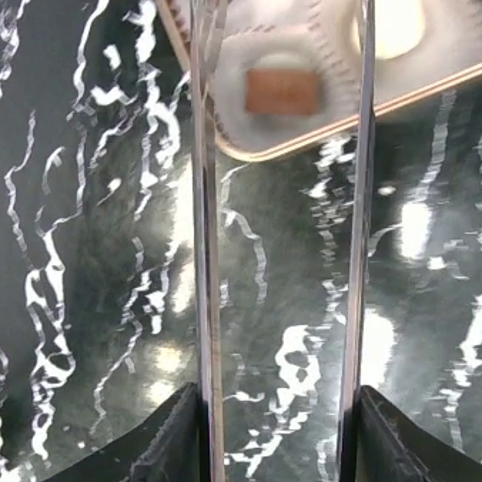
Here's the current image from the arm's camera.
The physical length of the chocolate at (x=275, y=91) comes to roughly 3.7 centimetres.
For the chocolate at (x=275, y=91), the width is 2.1 centimetres.
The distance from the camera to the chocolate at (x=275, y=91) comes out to 27.5 centimetres.
